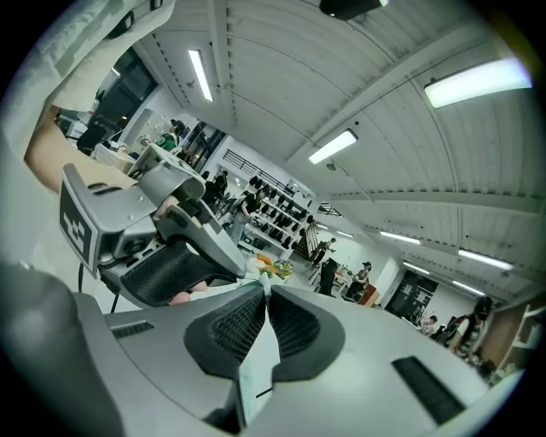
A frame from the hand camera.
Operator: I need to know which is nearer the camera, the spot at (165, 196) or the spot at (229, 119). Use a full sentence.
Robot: Looking at the spot at (165, 196) and the spot at (229, 119), what sits nearer the lens is the spot at (165, 196).
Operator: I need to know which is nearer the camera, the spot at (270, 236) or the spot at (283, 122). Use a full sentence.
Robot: Looking at the spot at (270, 236) and the spot at (283, 122), what sits nearer the lens is the spot at (283, 122).
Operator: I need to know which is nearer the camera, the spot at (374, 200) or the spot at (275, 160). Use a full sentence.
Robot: Looking at the spot at (374, 200) and the spot at (275, 160), what sits nearer the lens is the spot at (374, 200).
